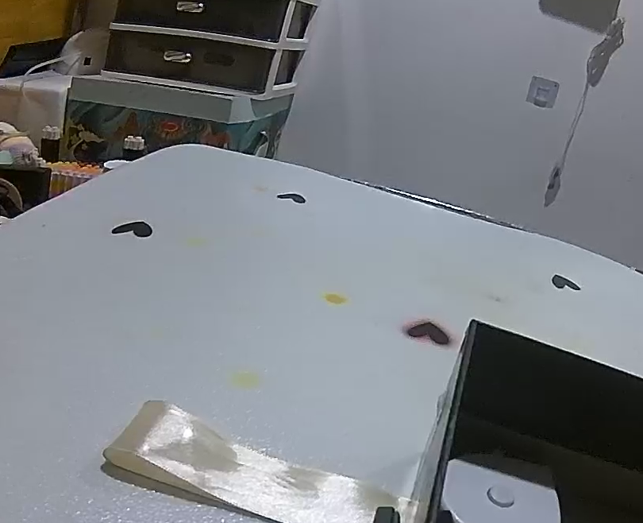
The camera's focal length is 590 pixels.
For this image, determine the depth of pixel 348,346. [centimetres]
33.0 centimetres
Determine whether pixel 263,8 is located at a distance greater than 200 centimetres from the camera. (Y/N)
N
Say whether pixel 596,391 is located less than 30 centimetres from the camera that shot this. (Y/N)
Y
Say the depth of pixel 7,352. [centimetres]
26.8 centimetres
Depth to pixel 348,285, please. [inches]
15.9 inches
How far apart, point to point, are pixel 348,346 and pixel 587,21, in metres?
1.007 metres
